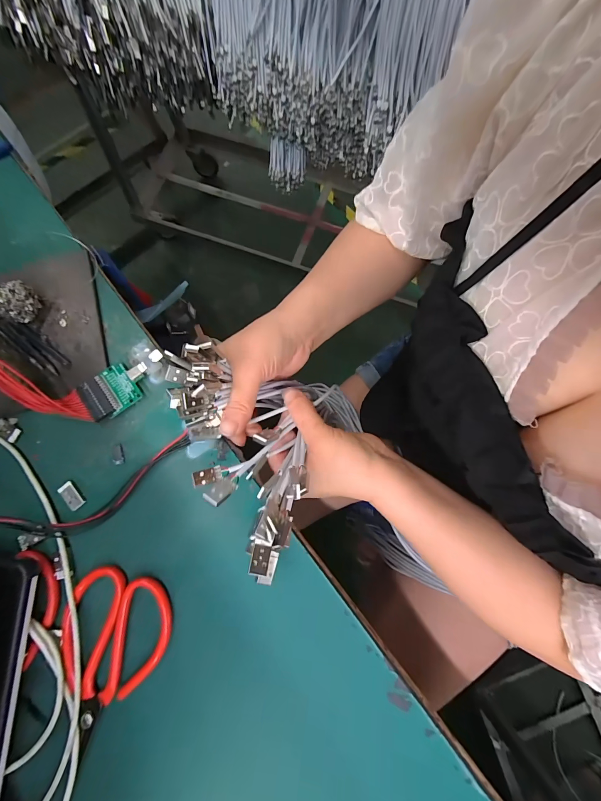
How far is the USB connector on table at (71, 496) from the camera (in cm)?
24.3
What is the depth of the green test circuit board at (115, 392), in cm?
25.3
